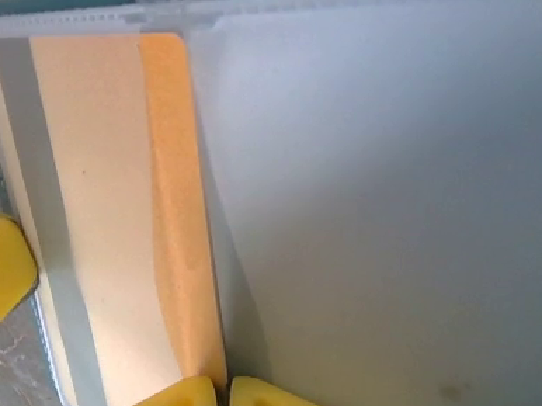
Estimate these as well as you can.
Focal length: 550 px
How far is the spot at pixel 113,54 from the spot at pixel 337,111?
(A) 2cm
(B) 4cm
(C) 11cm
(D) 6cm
(B) 4cm
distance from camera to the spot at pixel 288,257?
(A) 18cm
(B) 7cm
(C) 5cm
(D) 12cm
(B) 7cm
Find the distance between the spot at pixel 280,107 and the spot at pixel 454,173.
2cm.
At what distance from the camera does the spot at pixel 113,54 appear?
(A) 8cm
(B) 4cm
(A) 8cm
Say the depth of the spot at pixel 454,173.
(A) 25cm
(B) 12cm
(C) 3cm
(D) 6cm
(D) 6cm
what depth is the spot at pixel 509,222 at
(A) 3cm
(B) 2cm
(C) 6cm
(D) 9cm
(C) 6cm
